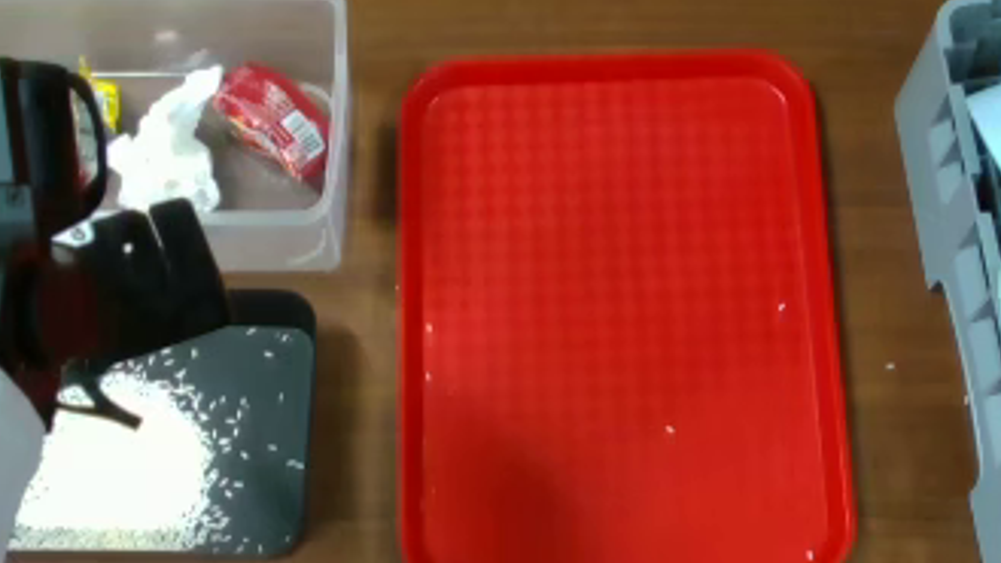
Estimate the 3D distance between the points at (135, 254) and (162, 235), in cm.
3.0
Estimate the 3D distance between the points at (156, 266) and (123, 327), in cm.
3.4
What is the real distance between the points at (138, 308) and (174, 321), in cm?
1.8
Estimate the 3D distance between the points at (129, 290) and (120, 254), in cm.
1.8
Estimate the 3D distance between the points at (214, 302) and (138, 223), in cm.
5.4
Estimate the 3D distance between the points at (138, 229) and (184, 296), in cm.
4.2
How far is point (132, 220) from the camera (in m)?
0.664
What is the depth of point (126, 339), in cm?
67.1
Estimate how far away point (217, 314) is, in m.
0.696
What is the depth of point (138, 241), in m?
0.666
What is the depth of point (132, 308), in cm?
67.0
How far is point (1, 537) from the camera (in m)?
0.486
